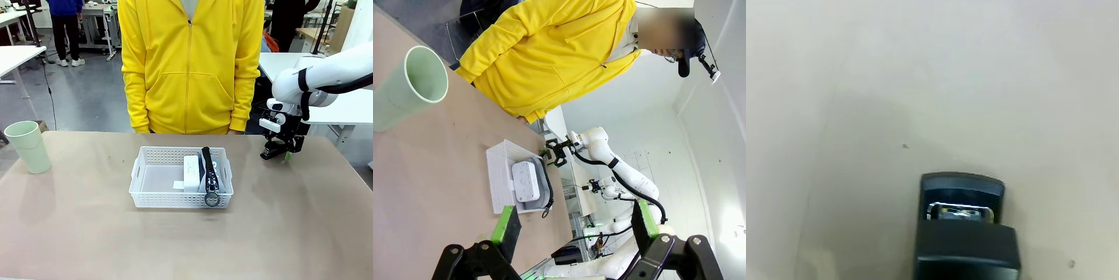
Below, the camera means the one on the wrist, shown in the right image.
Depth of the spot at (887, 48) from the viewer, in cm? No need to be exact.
14 centimeters

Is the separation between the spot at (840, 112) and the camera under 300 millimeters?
yes

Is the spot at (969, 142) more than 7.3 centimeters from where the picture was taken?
yes

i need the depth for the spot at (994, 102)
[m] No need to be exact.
0.13 meters

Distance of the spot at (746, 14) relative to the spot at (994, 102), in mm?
113 millimeters

